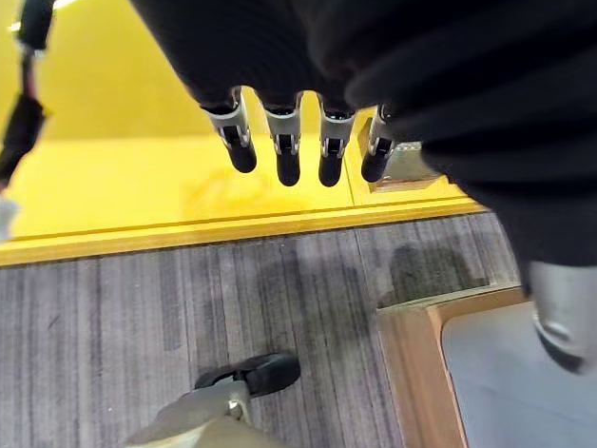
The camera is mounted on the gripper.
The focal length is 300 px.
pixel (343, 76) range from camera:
3.0 in
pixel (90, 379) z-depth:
19.5 in
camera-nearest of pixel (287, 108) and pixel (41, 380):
Pixel (287, 108)
